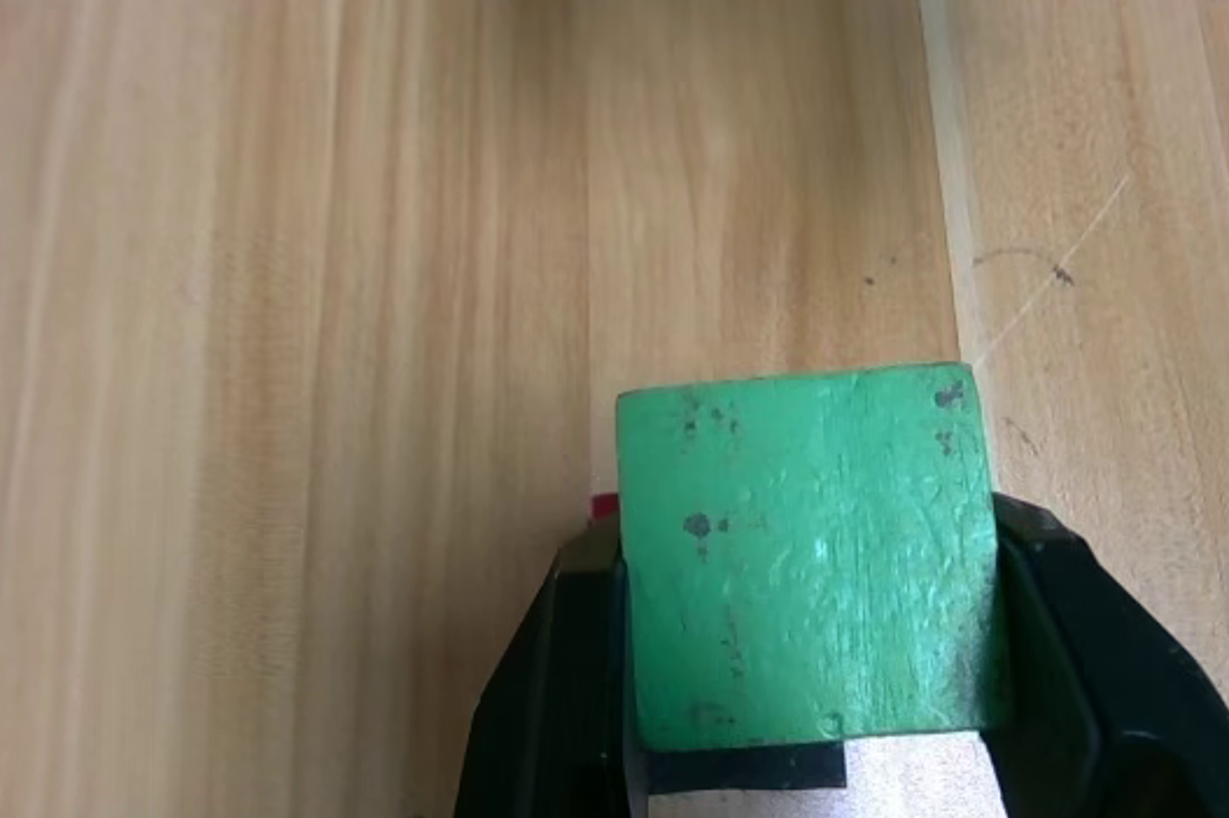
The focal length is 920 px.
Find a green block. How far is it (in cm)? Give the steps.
Position in the image: (810, 520)
Edges: (630, 573), (995, 543)
Span in pixels = sqrt((995 - 630)^2 + (573 - 543)^2) = 366 px
Real span: about 4.0 cm
Distance = focal length * real span / span in pixels = 920 * 4.0 / 366 = 10.1 cm
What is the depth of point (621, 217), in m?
0.206
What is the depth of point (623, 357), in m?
0.199
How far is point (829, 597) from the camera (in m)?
0.100
